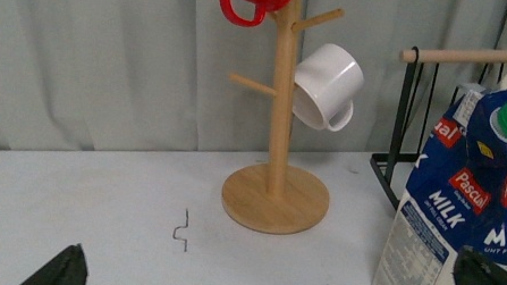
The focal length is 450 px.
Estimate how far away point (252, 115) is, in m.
0.59
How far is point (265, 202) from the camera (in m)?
0.52
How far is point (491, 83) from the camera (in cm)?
53.5
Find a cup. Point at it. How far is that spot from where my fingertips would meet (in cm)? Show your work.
Where the fingertips would meet: pixel (259, 249), depth ≈ 10.2 cm
Cup: pixel (329, 76), depth ≈ 46.4 cm
Forward = object depth - fingertip depth = 46.4 - 10.2 = 36.2 cm
Right of the fingertips ≈ 10.4 cm
Down from the fingertips ≈ -10.1 cm
Distance = sqrt(forward^2 + right^2 + down^2) = sqrt(36.2^2 + 10.4^2 + (-10.1)^2) = 39.0 cm
